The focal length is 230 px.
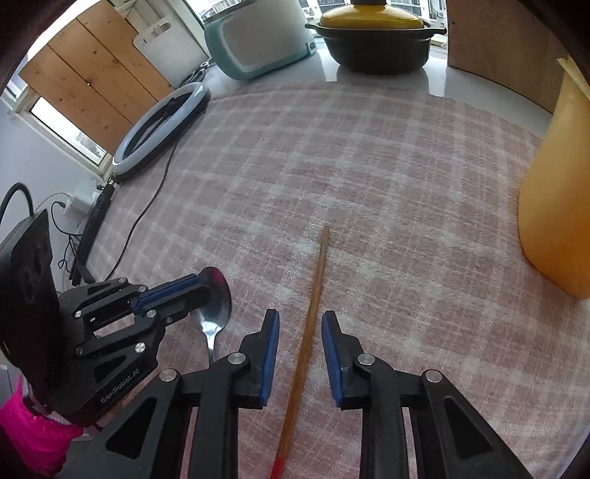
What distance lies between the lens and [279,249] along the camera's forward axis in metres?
0.173

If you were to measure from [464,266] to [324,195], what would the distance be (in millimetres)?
120

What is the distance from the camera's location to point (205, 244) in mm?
199

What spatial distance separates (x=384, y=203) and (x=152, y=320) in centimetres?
18.0

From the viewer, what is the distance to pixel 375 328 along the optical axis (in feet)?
0.439

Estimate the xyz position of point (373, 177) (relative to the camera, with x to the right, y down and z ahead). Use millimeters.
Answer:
(61, -63, 168)

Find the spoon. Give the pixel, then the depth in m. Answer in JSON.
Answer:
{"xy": [218, 306], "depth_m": 0.167}

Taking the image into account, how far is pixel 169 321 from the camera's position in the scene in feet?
0.430

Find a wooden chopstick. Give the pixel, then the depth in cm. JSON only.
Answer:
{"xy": [313, 295], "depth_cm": 15.1}

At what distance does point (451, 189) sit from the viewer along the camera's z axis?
0.472ft

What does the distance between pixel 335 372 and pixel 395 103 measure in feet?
0.841

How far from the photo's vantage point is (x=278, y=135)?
21.9 centimetres

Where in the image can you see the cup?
(557,206)

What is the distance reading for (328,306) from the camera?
5.83 inches

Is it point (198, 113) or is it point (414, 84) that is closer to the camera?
point (414, 84)

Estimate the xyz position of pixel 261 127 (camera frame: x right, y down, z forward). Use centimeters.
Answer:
(-4.2, -15.1, 23.3)

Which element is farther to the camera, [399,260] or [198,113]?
[198,113]

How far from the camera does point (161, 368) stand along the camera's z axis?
6.79 inches

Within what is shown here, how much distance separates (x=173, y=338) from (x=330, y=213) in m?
0.179

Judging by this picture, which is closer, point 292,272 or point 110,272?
point 292,272
